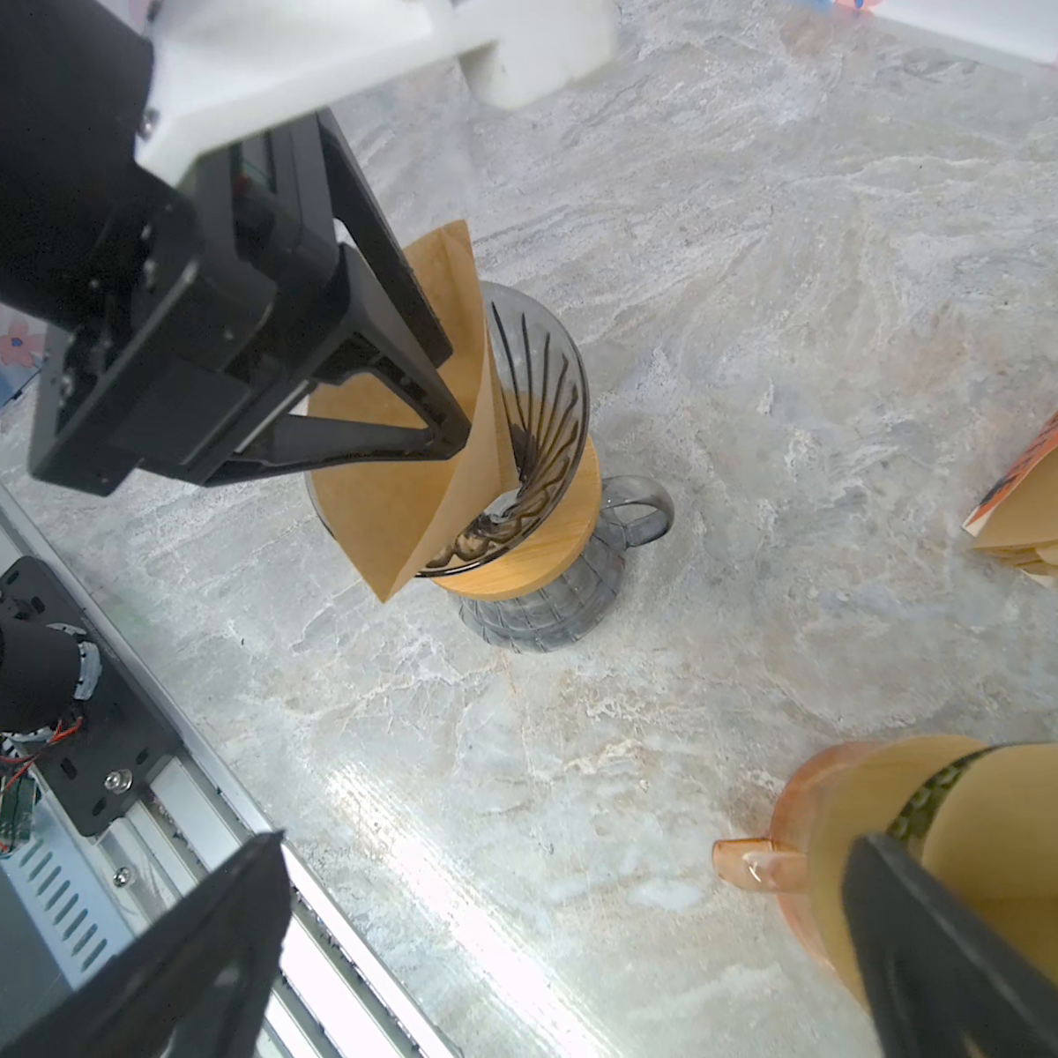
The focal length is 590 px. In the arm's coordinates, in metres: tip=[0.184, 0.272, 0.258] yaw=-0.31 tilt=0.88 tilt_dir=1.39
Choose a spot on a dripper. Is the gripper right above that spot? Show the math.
Dripper: pixel (555, 367)
Going straight down, the gripper lands at: (638, 818)
Error right in the picture ≈ -0.015 m
Error up in the picture ≈ 0.148 m
Picture right, in the arm's axes = (cos(yaw), sin(yaw)) = (cos(-0.31), sin(-0.31)) = (0.952, -0.305)
Picture up, in the arm's axes = (-sin(yaw), cos(yaw)) = (0.305, 0.952)
Move = error right × picture right + error up × picture up = -0.015 × (0.952, -0.305) + 0.148 × (0.305, 0.952) = (0.031, 0.145) m
New position = tip + move = (0.184, 0.272) + (0.031, 0.145) = (0.215, 0.417) m
Length of the move = √(0.031² + 0.145²) = 0.148 m
Lined up (within 0.02 m)? 0.148 ≥ 0.02, so no
